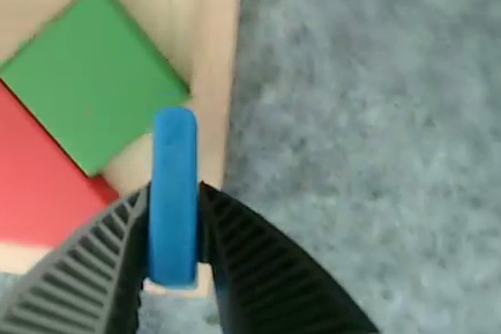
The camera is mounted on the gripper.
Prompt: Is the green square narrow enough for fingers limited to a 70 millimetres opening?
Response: Yes

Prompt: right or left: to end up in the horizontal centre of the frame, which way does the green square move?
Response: Right

